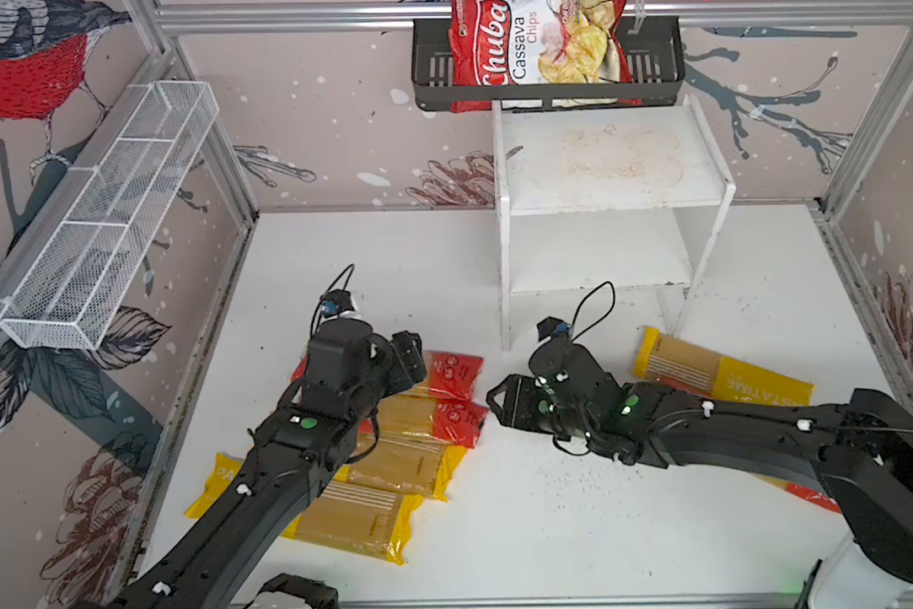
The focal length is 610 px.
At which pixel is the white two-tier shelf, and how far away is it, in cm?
(590, 202), 77.8 cm
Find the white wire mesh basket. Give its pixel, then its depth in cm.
(64, 296), 71.0 cm
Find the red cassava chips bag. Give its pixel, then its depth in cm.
(496, 34), 88.1 cm
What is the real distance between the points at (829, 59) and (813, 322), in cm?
44.9
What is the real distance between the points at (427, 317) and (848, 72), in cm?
83.9
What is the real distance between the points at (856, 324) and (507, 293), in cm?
62.8
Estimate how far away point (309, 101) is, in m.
1.095
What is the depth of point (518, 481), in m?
0.880
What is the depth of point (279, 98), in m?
1.092
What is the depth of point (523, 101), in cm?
91.9
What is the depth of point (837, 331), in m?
1.057
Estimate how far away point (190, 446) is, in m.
0.930
